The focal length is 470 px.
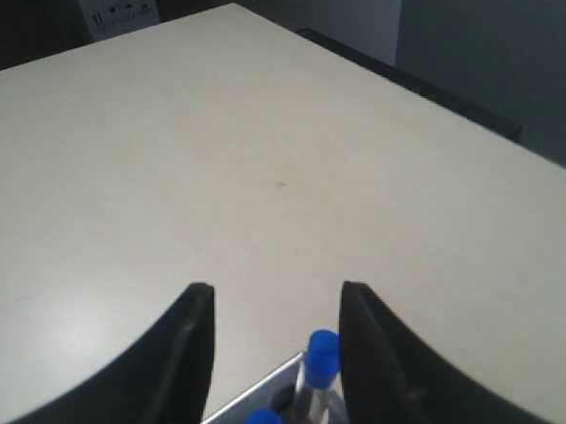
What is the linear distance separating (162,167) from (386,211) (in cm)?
20.1

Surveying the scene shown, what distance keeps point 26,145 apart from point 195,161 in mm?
174

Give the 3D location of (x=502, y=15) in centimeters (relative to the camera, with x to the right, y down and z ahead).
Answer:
(32.9, -29.4, 70.4)

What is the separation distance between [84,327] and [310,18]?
1.033 m

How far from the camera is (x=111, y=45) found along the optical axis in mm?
630

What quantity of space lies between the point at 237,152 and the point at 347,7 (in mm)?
720

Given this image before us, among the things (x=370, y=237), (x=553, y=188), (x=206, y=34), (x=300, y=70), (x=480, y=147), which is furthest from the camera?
(x=206, y=34)

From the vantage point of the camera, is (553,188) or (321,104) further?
(321,104)

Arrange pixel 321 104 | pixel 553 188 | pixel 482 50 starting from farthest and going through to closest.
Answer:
pixel 482 50, pixel 321 104, pixel 553 188

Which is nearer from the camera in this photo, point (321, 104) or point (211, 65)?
point (321, 104)

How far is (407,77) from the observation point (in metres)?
0.911

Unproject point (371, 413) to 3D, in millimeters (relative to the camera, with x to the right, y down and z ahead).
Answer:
(17, 38, 92)

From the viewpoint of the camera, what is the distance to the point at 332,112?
479 millimetres

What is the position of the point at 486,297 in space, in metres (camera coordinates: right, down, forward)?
(0.130, 0.055, 0.309)

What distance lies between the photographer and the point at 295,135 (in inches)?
17.82

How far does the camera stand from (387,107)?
48.0cm

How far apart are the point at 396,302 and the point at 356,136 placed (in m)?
0.189

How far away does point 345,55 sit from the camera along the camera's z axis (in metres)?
0.998

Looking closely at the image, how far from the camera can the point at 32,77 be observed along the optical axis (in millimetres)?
571

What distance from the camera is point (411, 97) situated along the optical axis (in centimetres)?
49.2

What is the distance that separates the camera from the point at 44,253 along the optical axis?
35.6 cm

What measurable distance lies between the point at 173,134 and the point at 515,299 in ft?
1.075

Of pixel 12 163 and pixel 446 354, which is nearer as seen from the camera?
pixel 446 354
